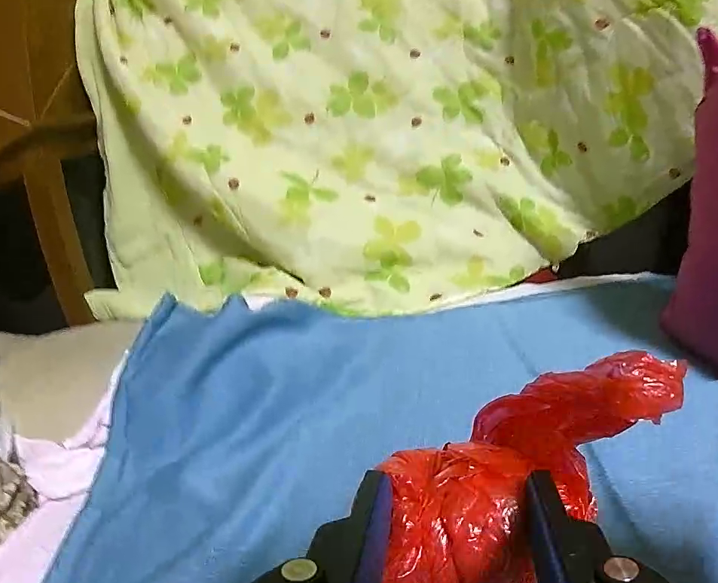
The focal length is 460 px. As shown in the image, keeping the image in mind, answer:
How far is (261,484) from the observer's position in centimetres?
38.4

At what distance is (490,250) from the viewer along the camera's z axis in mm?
767

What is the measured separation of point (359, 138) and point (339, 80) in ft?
0.409

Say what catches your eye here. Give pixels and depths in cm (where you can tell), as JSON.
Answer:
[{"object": "pale pink sheet", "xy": [2, 571]}, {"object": "tied red plastic bag", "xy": [492, 511], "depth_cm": 10.7}, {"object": "blue blanket", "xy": [273, 420], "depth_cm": 47.4}, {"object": "clover-print quilt", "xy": [394, 74], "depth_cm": 82.1}]

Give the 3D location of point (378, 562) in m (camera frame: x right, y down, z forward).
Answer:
(0.002, 0.060, 0.090)

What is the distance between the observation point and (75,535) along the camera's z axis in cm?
35.9

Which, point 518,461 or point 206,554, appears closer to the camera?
point 518,461

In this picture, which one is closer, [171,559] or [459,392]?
[171,559]

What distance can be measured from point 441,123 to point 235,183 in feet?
1.278

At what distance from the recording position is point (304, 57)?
2.652 ft

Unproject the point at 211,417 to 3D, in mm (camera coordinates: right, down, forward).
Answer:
(-168, 132, 481)

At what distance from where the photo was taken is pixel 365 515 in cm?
9.6

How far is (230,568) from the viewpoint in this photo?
30.0 centimetres

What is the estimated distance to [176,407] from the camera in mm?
482

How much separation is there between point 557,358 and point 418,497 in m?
0.419

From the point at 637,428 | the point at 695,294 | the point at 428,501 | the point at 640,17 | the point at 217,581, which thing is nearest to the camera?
the point at 428,501

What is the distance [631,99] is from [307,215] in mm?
549

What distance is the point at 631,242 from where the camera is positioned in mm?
725
